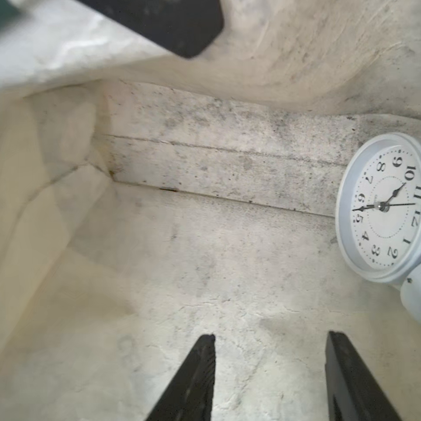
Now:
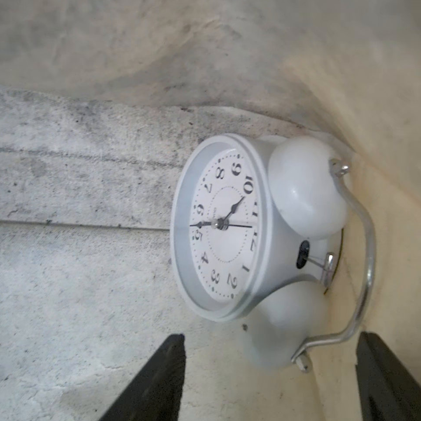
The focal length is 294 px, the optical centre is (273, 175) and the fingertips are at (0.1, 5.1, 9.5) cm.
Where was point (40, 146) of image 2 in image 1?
[251, 148]
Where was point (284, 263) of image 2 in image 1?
out of view
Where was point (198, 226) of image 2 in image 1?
[360, 209]
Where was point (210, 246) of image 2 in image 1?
[370, 226]
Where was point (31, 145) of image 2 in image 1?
[246, 148]
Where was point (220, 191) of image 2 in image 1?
[381, 181]
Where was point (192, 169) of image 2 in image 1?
[356, 164]
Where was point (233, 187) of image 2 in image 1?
[394, 177]
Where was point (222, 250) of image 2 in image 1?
[382, 229]
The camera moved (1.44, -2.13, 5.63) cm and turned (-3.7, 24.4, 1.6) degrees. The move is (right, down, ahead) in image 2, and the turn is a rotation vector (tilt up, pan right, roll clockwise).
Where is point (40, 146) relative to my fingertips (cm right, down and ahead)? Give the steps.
Match in image 1: (251, 148)
Lens distortion: small
With the camera's turn undone = (251, 148) rotated by (3.7, -24.4, -1.6) degrees = (110, 126)
Parallax in x = 110 - 40 = 70 px
Pixels from centre = 110 - 273 = -163 px
Depth = (focal length * move right - pixels from centre * move ahead) / parallax = (294 * 1.44 - (-163) * 5.63) / 70 = (423.36 - (-917.69)) / 70 = 1341.05 / 70 = 19.2 cm
Right of the camera = (x - centre x) * depth / focal length = (40 - 273) * 19.2 / 294 = -15.2 cm
Down from the camera = (y - centre y) * depth / focal length = (146 - 175) * 19.2 / 294 = -1.9 cm
Offset = (right, down, depth) - fingertips = (-15.2, -1.9, 19.2) - (0.1, 5.1, 9.5) = (-15.3, -7.0, 9.7) cm
Between the fingers? no
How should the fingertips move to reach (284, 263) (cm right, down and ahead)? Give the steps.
Match in image 1: out of view, so can't triangulate
Depth by eye: about 14.4 cm
Right of the camera: about 0.5 cm
Down from the camera: about 4.0 cm
Offset = (right, down, depth) - fingertips = (0.5, 4.0, 14.4) - (0.1, 5.1, 9.5) = (0.4, -1.1, 4.9) cm
Between the fingers? no
